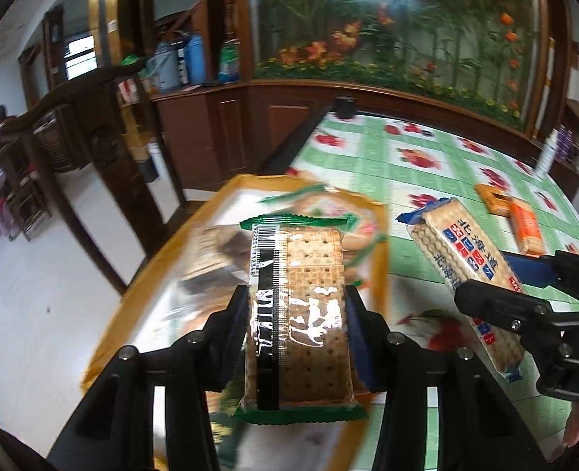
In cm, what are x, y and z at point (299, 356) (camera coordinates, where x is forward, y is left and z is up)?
(9.4, -0.4, -5.2)

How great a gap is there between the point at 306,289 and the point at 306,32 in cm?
138.8

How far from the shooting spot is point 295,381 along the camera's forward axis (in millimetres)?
89

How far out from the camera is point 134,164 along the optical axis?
0.491m

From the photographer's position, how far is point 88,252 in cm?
36.7

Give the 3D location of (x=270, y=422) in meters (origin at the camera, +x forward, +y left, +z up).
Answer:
(0.079, 0.009, -0.078)

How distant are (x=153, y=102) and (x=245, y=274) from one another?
171.8 centimetres

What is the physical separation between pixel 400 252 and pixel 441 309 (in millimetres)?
82

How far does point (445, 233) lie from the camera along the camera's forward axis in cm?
11.0

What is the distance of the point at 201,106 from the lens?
3.866 ft

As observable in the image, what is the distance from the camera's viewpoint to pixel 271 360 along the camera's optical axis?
94 mm

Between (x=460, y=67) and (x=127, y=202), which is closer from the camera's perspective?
(x=127, y=202)

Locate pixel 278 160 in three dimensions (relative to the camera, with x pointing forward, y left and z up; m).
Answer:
(0.405, 0.019, 0.130)

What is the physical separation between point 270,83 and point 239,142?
42.7cm

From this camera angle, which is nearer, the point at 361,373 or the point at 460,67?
the point at 361,373

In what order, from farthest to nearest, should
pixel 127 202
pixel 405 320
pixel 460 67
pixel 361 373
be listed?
pixel 460 67 → pixel 127 202 → pixel 405 320 → pixel 361 373

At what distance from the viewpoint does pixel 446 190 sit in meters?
0.344

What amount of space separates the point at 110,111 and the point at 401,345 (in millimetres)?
646

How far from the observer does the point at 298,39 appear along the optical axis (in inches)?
38.97

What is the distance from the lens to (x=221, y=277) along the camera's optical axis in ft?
0.507

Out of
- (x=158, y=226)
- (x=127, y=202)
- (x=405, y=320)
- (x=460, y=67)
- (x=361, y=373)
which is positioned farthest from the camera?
(x=460, y=67)

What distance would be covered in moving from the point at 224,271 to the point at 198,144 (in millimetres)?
1463

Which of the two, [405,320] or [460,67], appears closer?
[405,320]
